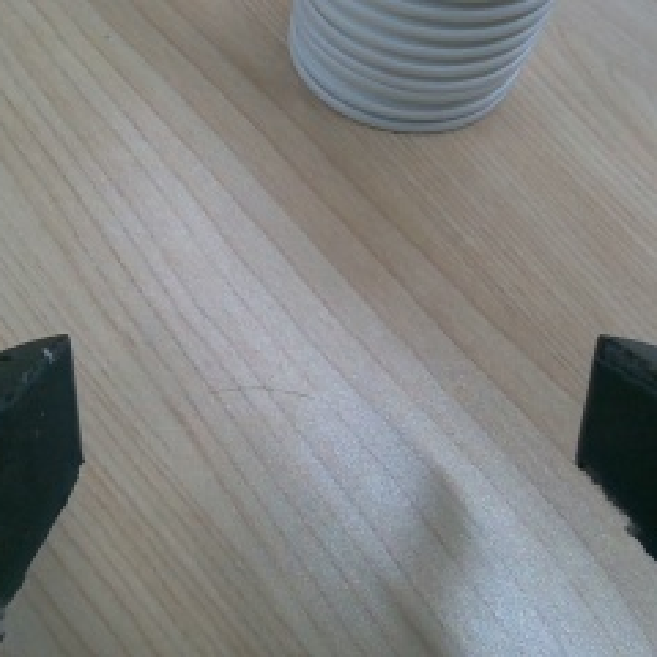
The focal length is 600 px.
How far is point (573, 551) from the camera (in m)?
0.127
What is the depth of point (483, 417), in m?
0.139
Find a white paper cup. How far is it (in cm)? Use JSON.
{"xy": [406, 61], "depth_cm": 15.3}
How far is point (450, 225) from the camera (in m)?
0.162
